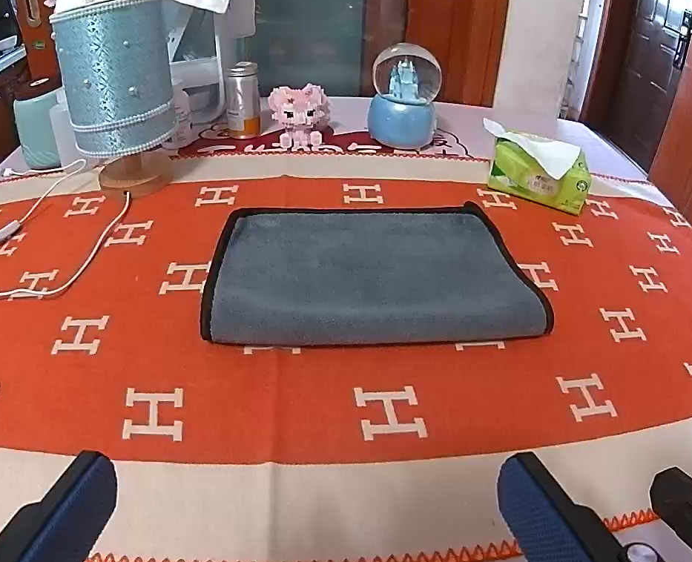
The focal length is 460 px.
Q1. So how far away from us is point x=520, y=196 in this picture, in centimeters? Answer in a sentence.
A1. Seen from the camera, point x=520, y=196 lies at a depth of 56.5 cm.

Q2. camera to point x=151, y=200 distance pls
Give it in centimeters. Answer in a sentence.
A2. In camera coordinates, point x=151, y=200 has a depth of 51.4 cm.

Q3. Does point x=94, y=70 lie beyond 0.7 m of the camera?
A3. No.

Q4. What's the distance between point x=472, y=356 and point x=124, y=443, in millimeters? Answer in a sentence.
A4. The real-world distance between point x=472, y=356 and point x=124, y=443 is approximately 278 mm.

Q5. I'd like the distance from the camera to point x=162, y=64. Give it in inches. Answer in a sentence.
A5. The camera sees point x=162, y=64 at a depth of 17.6 in.

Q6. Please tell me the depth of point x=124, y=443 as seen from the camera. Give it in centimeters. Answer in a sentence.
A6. Point x=124, y=443 appears at a camera distance of 28.1 cm.

